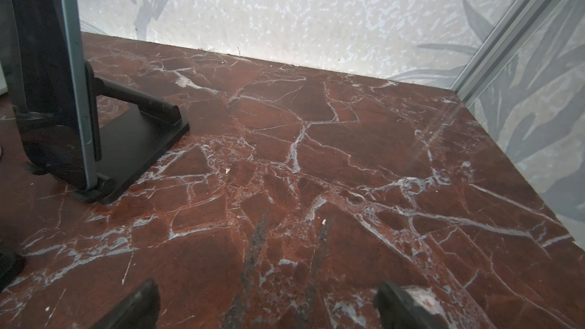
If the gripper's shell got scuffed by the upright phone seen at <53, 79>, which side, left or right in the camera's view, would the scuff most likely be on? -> left
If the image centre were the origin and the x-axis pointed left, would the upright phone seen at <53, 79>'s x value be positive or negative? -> positive
